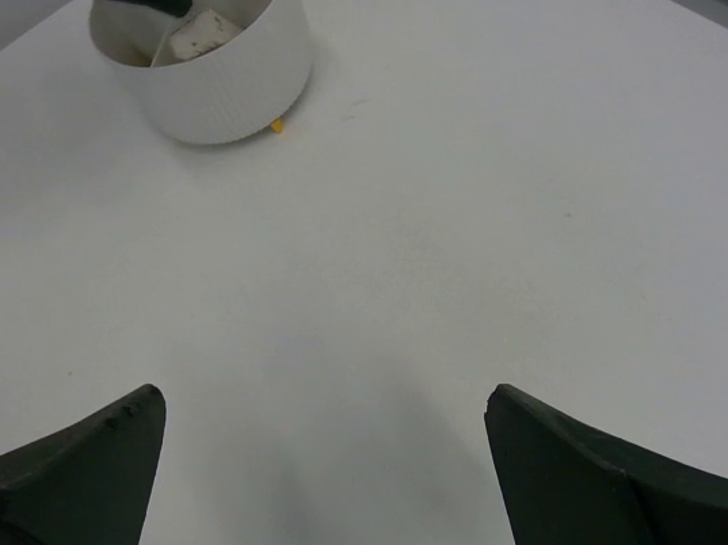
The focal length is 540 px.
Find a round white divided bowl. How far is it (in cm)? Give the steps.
Position in the image: (218, 96)
Opposite edges: (116, 75), (312, 55)
Span in the image = √((312 - 116)² + (75 - 55)²) = 197 px
Physical span ≈ 13.7 cm
Depth = focal length × physical span / span in the image = 540 × 13.7 / 197 = 37.6 cm
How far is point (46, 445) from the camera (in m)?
0.101
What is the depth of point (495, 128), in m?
0.371
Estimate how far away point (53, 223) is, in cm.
43.3
